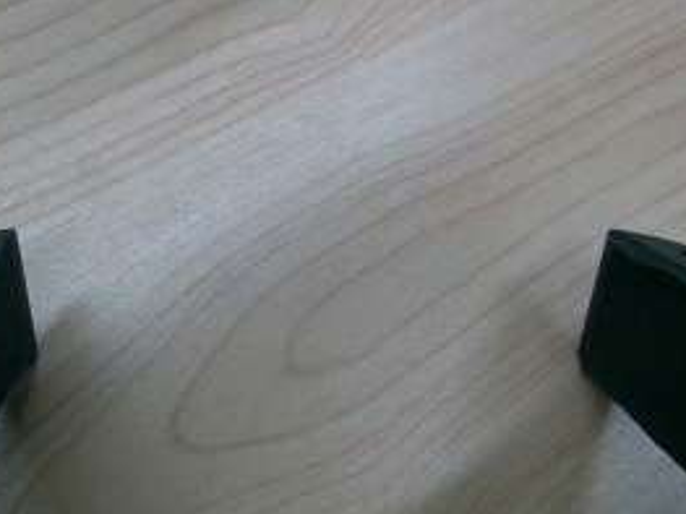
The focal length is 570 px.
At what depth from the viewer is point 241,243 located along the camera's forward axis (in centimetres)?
10.6

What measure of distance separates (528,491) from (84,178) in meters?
0.098

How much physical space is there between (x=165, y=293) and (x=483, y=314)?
2.29 inches

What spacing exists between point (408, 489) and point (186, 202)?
65mm

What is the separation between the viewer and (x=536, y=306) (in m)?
0.110

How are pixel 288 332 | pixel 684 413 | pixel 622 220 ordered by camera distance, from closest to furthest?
pixel 684 413 < pixel 288 332 < pixel 622 220

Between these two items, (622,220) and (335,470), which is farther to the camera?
(622,220)

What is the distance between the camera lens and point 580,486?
0.320ft

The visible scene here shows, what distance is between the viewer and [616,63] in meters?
0.139

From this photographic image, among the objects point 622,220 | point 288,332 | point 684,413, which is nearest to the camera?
point 684,413

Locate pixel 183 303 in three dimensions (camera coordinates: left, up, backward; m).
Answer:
(0.029, -0.008, -0.099)

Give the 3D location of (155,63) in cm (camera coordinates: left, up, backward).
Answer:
(4.2, 4.3, -12.2)

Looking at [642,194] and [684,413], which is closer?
[684,413]

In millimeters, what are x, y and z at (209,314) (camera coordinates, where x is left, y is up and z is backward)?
(24, -10, -99)

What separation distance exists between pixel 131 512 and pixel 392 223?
2.73 inches

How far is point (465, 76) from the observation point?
0.131 metres

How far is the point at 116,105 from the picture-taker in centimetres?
11.6

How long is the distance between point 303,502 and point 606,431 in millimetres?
53

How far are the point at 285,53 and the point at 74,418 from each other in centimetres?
8.8

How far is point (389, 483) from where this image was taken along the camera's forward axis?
0.304 feet

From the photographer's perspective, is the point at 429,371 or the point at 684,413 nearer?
the point at 684,413

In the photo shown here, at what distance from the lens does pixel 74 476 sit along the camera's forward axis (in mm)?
85

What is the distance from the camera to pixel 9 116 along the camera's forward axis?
0.365ft
